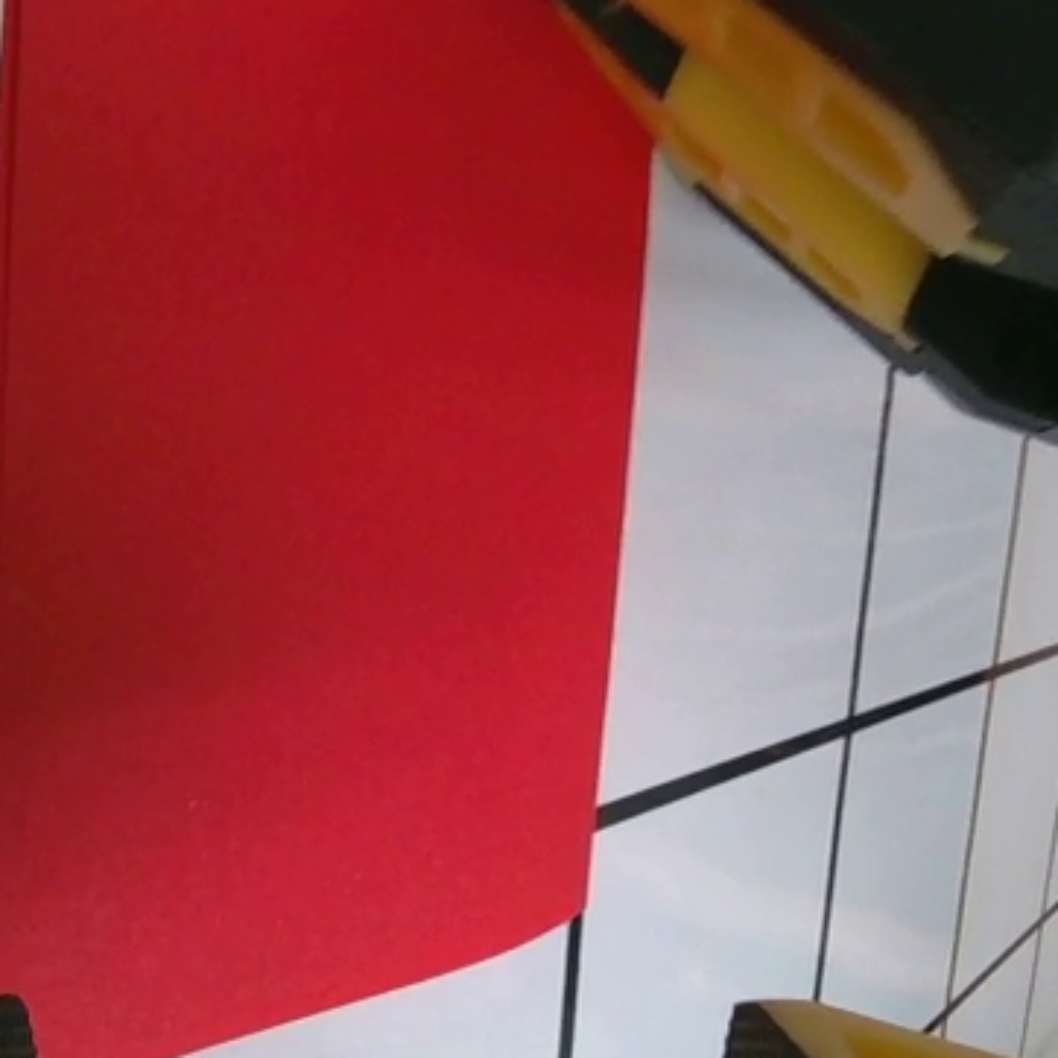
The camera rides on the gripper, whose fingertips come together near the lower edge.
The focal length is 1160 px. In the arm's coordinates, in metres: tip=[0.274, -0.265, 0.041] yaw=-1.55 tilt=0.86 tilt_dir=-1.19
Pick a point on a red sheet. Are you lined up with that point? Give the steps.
Red sheet: at (320, 214)
Spot straight below the gripper: (140, 931)
Error right in the image: about 0.024 m
Error up in the image: about 0.071 m
Image right, in the arm's axes = (cos(yaw), sin(yaw)) = (cos(-1.55), sin(-1.55)) = (0.021, -1.000)
Image up, in the arm's axes = (-sin(yaw), cos(yaw)) = (1.000, 0.021)
Move = error right * image right + error up * image up = 0.024 * (0.021, -1.000) + 0.071 * (1.000, 0.021) = (0.072, -0.023) m
Goal = tip + move = (0.274, -0.265) + (0.072, -0.023) = (0.346, -0.288) m
Distance to move = sqrt(0.072^2 + (-0.023)^2) = 0.076 m
Lined up (within 0.02 m)? 0.076 >= 0.02, so no
